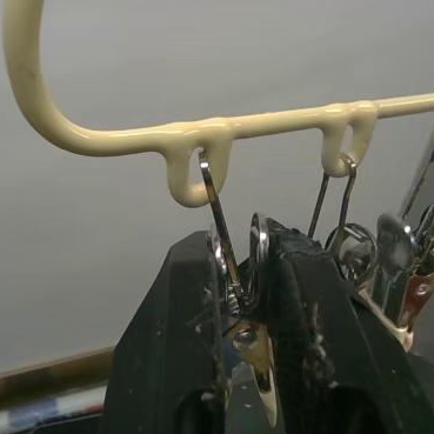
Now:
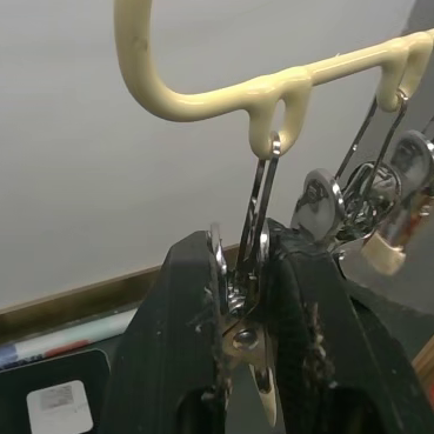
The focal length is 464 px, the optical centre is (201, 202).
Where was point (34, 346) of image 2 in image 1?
[74, 401]
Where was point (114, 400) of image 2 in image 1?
on the gripper
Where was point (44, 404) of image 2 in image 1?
out of view
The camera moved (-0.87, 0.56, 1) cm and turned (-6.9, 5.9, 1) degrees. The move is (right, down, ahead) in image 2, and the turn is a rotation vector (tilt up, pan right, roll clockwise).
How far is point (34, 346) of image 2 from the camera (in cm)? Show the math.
Same point in image 1: (74, 401)
Lens distortion: small
Corrected for the turn = (74, 401) rotated by (6.9, -5.9, -1) degrees = (31, 346)
Shift in x = 31 − 34 = -3 px, too small to triangulate
Estimated depth ≈ 93.3 cm
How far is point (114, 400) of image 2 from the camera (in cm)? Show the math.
Same point in image 1: it moves with the camera, so can't triangulate
Estimated depth ≈ 6.1 cm
